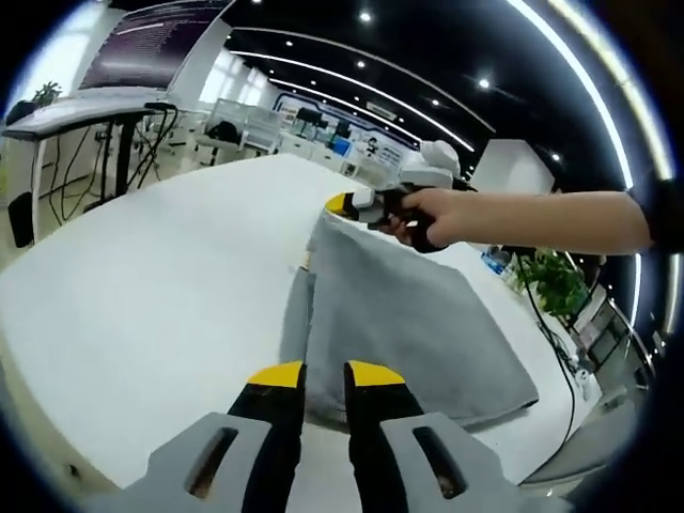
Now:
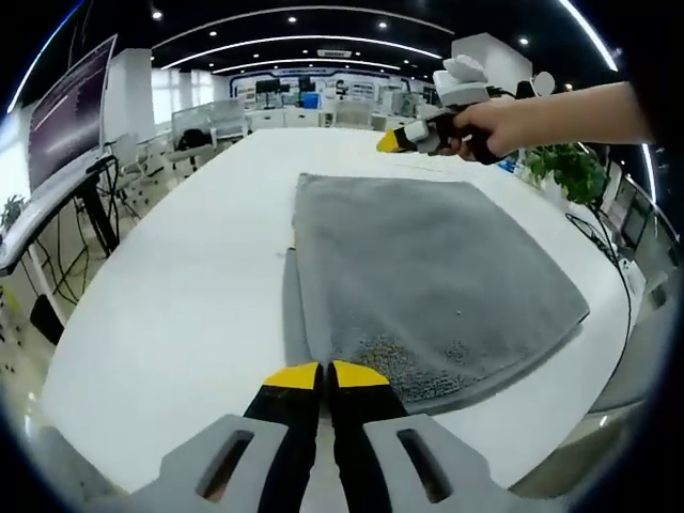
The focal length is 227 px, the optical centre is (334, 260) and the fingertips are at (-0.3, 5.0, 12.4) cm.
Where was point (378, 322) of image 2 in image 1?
[371, 352]
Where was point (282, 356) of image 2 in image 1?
[276, 359]
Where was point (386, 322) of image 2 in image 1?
[376, 354]
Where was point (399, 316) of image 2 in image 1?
[386, 354]
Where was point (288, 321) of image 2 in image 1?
[287, 329]
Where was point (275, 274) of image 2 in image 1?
[283, 286]
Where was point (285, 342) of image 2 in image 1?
[282, 348]
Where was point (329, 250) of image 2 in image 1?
[334, 283]
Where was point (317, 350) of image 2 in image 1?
[311, 362]
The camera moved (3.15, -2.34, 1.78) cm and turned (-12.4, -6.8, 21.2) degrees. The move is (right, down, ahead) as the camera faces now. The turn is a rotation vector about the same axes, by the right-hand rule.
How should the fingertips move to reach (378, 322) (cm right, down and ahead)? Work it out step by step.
Match in image 1: (371, 352)
Lens distortion: too large to triangulate
Estimated depth ≈ 14.8 cm
Right of the camera ≈ 3.0 cm
Down from the camera ≈ 4.2 cm
Offset = (right, down, depth) − fingertips = (3.0, 4.2, 14.8) − (-0.3, 5.0, 12.4) = (3.3, -0.8, 2.4) cm
Between the fingers? no
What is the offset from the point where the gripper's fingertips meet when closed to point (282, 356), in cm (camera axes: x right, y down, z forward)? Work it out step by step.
Match in image 1: (276, 359)
Lens distortion: small
With the camera's turn undone = (276, 359) rotated by (12.4, 6.8, -21.2) degrees = (334, 313)
Parallax in x = 334 − 282 = 52 px
Pixels from centre = 334 − 334 = 0 px
Depth = (focal length × move right − pixels from centre × move ahead) / parallax = (227 × 3.15 − 0 × 1.78) / 52 = (715.05 − 0) / 52 = 715.05 / 52 = 13.8 cm
Right of the camera ≈ -3.4 cm
Down from the camera ≈ 6.3 cm
Offset = (right, down, depth) − fingertips = (-3.4, 6.3, 13.8) − (-0.3, 5.0, 12.4) = (-3.1, 1.3, 1.4) cm
Between the fingers? maybe
